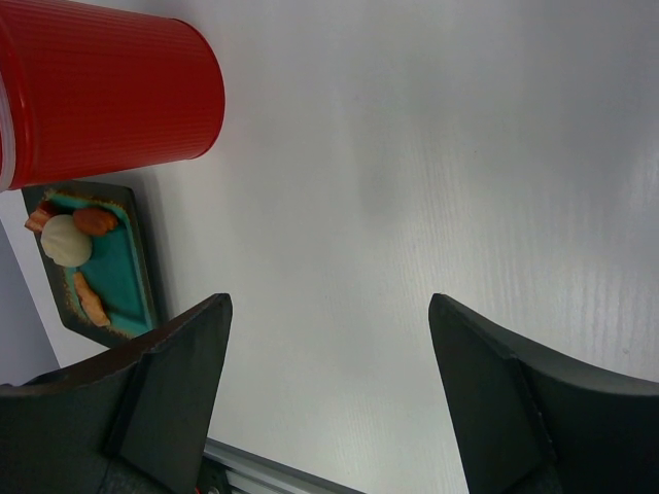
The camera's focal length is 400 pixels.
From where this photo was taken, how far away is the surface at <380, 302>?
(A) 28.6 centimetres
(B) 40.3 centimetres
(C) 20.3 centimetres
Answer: A
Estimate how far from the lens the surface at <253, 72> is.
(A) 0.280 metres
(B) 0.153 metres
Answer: A
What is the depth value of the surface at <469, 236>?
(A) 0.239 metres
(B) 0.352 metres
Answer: A
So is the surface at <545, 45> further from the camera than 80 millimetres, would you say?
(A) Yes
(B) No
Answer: A
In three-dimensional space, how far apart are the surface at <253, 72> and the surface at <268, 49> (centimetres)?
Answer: 1.9 centimetres.
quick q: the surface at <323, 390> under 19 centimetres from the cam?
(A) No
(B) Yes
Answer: A
